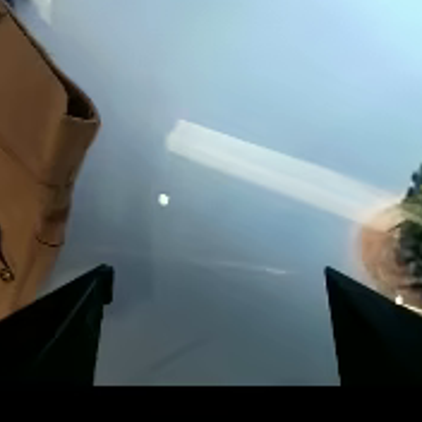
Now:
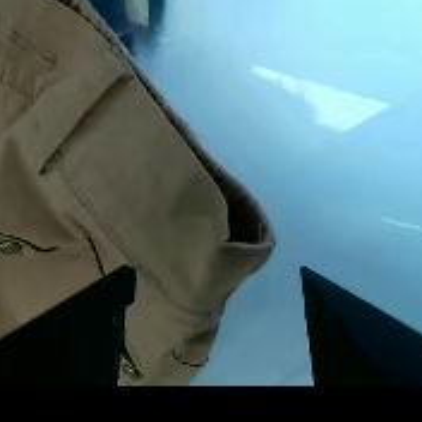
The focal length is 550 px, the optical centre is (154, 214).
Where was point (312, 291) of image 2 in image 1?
on the gripper
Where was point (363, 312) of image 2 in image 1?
on the gripper
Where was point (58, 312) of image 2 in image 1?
on the gripper
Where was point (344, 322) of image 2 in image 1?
on the gripper
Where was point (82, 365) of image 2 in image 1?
on the gripper
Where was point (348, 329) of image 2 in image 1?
on the gripper
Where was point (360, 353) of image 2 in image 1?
on the gripper
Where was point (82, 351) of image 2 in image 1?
on the gripper
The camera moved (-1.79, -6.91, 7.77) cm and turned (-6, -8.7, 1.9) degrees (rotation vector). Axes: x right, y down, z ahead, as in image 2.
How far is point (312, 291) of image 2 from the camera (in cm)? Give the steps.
Match in image 1: it moves with the camera, so can't triangulate
Depth ≈ 14.8 cm
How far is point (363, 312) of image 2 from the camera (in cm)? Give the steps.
Match in image 1: it moves with the camera, so can't triangulate
Depth ≈ 13.0 cm
